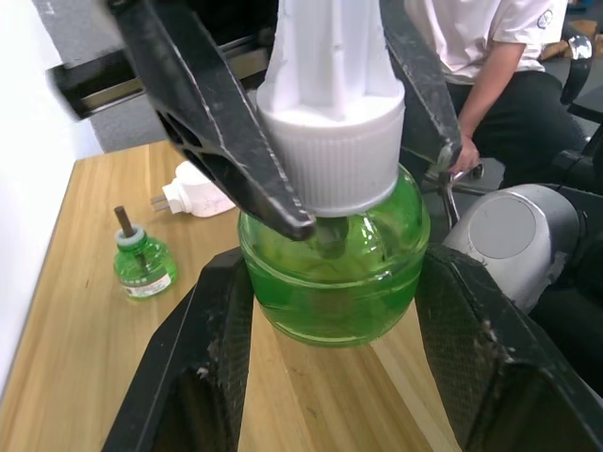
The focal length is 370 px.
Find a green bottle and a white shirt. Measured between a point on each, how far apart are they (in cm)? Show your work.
Green bottle: pixel (143, 263), depth ~ 28.0 cm
White shirt: pixel (459, 28), depth ~ 88.7 cm
Gap across the image ~ 71.6 cm
Depth gap = 88.7 - 28.0 = 60.7 cm
Distance = sqrt(gap across the image**2 + depth gap**2) = sqrt(71.6**2 + 60.7**2) = 93.9 cm
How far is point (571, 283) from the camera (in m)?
0.320
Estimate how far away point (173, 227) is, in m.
0.365
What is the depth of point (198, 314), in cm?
6.5
